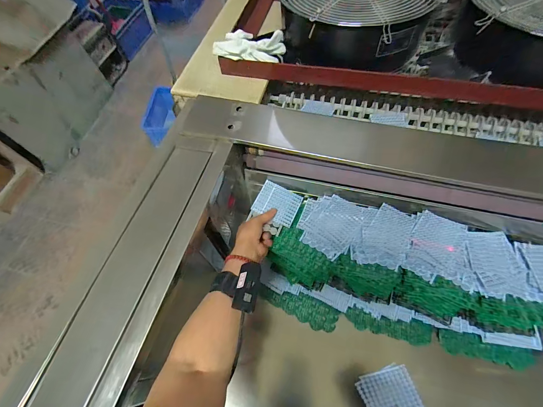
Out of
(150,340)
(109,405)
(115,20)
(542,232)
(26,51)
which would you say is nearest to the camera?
(109,405)

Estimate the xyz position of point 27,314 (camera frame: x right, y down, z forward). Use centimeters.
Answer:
(-132.0, 60.4, 145.6)

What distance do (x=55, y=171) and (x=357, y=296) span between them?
2099mm

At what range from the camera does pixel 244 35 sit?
0.569m

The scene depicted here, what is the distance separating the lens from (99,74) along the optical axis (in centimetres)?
192.9

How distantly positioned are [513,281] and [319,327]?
0.372m

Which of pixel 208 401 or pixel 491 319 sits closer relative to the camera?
pixel 208 401

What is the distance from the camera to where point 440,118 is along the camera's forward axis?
58.3 cm

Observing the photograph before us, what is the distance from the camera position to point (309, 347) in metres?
1.045

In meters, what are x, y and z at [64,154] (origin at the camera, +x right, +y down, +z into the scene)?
(-1.411, -0.333, 1.830)

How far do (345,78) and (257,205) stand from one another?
0.380 meters

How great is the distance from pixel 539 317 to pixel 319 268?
38.3 cm

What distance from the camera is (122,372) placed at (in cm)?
32.9

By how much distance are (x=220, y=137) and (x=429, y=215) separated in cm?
43.0

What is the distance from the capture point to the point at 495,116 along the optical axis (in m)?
0.578

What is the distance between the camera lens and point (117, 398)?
316 mm

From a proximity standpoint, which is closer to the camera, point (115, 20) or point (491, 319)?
point (491, 319)

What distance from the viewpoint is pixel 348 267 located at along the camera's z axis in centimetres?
53.0

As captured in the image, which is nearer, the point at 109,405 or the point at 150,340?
the point at 109,405

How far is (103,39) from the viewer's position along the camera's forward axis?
1.963 meters

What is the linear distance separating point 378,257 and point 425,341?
23.6 centimetres

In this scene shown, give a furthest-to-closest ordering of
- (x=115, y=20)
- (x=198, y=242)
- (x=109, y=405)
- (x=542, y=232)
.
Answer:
(x=115, y=20) → (x=542, y=232) → (x=198, y=242) → (x=109, y=405)

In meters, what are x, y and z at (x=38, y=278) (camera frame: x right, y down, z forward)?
(-1.297, 0.415, 1.496)
